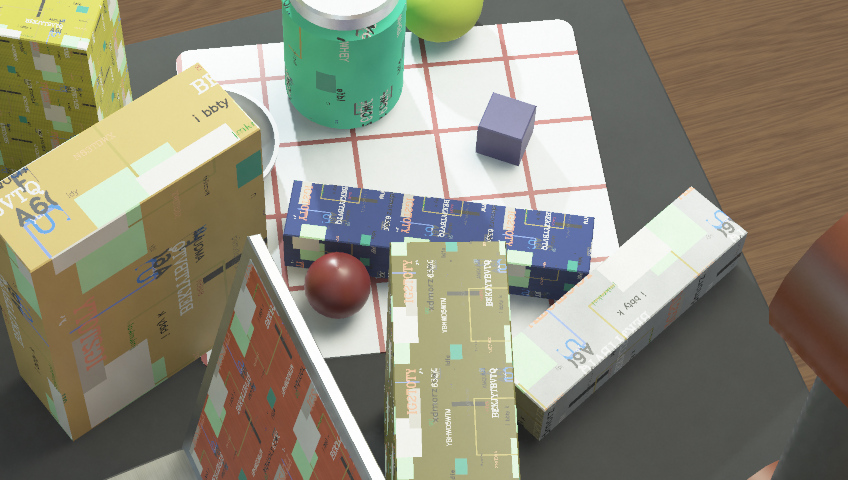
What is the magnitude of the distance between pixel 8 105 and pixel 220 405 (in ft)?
0.814

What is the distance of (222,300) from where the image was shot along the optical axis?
4.151 ft

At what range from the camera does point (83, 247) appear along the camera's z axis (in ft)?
3.644

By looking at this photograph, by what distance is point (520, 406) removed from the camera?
126.7 cm

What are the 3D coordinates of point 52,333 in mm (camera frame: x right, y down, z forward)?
(-211, 53, 1154)

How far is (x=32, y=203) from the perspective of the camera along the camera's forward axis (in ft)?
3.660

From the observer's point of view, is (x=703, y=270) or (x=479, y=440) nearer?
(x=479, y=440)

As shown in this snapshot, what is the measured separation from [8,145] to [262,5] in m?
1.133

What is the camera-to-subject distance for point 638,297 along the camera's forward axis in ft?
4.227

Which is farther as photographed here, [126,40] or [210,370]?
[126,40]

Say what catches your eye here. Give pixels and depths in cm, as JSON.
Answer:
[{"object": "cube", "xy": [505, 129], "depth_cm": 136.4}]

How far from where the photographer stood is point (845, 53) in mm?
2414

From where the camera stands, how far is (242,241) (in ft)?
4.029

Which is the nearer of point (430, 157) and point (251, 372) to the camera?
point (251, 372)

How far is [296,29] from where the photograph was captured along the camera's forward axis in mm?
1319

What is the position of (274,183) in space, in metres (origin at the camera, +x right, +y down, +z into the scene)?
(-0.101, -0.038, 1.373)

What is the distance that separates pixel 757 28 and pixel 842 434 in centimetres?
163.4

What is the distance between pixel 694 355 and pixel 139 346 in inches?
14.04
